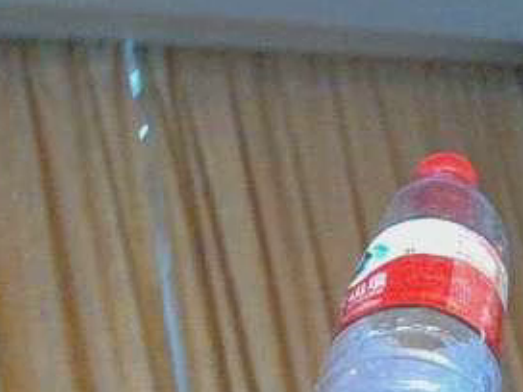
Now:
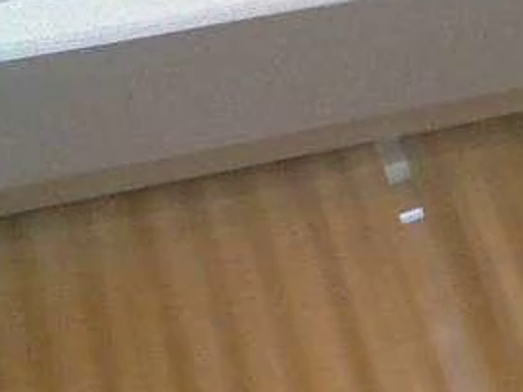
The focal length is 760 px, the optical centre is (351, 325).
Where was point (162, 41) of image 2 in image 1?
out of view
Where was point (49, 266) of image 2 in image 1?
out of view
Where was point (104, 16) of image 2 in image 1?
out of view
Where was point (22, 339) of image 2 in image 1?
out of view
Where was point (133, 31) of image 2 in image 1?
out of view
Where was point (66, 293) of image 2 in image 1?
out of view
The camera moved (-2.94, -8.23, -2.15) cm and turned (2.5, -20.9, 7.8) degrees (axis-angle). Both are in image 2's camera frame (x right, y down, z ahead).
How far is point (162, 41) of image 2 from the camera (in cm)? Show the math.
Match in image 1: out of view, so can't triangulate
Depth ≈ 129.8 cm
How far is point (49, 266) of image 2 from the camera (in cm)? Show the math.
Match in image 1: out of view, so can't triangulate
Depth ≈ 177.9 cm
